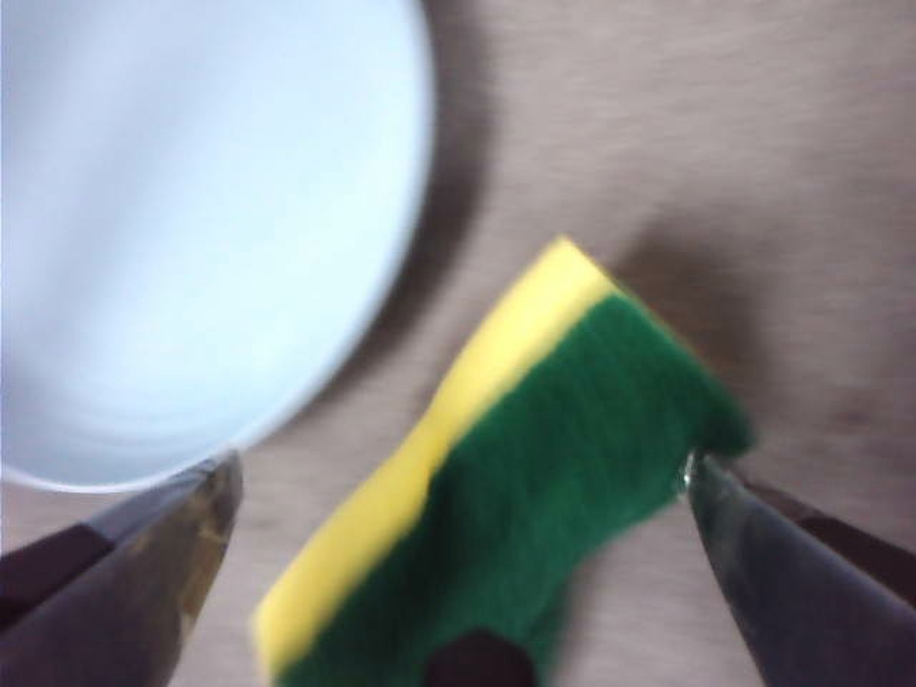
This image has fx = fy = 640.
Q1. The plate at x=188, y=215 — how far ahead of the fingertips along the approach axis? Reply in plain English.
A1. I'd say 86mm.

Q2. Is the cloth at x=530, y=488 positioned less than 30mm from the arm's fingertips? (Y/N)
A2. Y.

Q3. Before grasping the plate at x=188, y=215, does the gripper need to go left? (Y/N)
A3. Y.

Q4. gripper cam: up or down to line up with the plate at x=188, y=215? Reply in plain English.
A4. Nudge it up.

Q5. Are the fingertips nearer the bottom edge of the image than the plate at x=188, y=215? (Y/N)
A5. Y.

